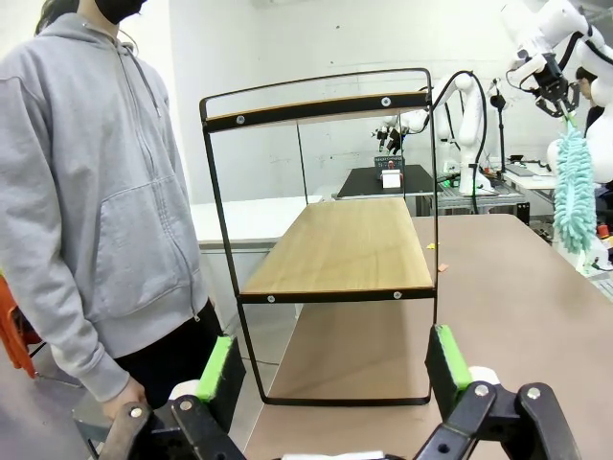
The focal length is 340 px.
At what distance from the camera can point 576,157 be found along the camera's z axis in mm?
477

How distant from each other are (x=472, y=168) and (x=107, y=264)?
1866 mm

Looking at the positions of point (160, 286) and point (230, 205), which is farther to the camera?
point (230, 205)

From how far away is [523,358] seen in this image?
15.82 inches

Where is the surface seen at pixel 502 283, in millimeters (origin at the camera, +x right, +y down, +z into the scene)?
(371, 70, 609)

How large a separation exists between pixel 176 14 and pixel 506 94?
2998 millimetres

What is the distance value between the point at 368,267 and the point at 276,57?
3.29 meters

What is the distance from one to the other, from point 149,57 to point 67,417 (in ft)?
6.23

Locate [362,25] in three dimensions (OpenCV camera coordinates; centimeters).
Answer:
(47.1, -213.6, 283.6)

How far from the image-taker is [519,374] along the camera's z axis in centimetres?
37.7

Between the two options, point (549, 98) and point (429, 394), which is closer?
point (429, 394)

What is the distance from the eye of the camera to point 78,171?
1.295 feet

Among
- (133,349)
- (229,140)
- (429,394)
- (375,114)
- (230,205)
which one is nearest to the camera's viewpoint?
(375,114)

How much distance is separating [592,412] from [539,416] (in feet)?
1.18

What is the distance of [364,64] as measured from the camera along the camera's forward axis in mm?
2972

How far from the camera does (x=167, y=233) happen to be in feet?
1.95

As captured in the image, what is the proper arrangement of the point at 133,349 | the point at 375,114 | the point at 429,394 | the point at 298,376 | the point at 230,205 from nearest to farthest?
the point at 375,114, the point at 429,394, the point at 298,376, the point at 133,349, the point at 230,205

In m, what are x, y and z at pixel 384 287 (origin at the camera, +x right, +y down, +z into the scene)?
(0.069, 0.039, 0.328)

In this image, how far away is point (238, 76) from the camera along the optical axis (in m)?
2.55

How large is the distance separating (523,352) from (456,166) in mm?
2339

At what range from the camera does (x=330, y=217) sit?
0.58 meters

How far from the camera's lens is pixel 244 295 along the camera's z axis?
352mm

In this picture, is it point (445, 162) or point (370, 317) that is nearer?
point (370, 317)
